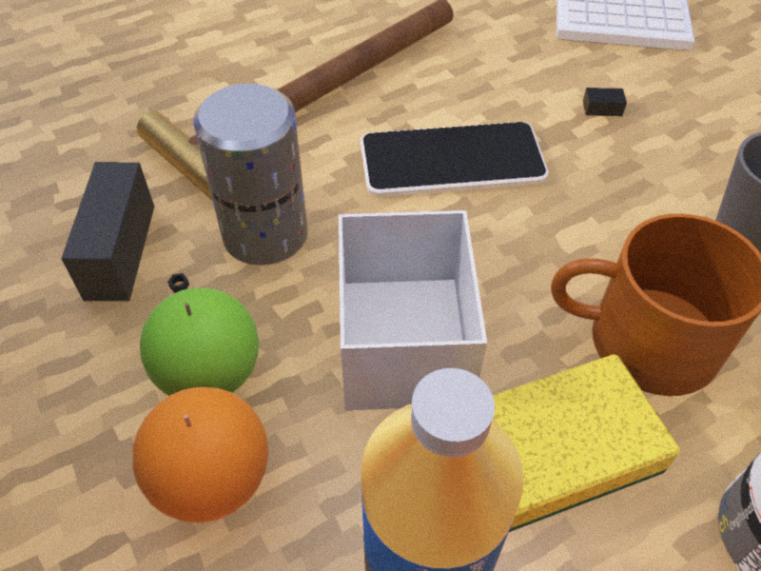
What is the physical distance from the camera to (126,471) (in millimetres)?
463

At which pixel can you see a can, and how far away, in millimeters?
[253, 171], 483 millimeters

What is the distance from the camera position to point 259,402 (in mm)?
492

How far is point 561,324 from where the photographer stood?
531 mm

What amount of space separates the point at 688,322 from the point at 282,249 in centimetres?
28.1

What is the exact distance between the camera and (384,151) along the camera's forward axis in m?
0.628

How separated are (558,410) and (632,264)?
125mm

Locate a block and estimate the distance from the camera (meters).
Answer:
[604, 102], 0.658 meters

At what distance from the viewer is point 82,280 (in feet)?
1.714

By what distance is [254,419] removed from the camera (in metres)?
0.427

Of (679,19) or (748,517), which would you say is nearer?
(748,517)

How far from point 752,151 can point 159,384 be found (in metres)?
0.443

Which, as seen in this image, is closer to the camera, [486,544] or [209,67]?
[486,544]

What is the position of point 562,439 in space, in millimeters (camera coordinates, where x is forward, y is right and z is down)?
(444, 108, 91)

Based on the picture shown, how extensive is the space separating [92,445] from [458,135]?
1.241 ft

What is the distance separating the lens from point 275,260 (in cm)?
55.6

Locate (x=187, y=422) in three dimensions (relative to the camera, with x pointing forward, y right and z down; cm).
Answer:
(39.9, -10.3, 7.3)

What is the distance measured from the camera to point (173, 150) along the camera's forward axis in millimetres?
606

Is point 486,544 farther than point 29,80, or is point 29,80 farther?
point 29,80
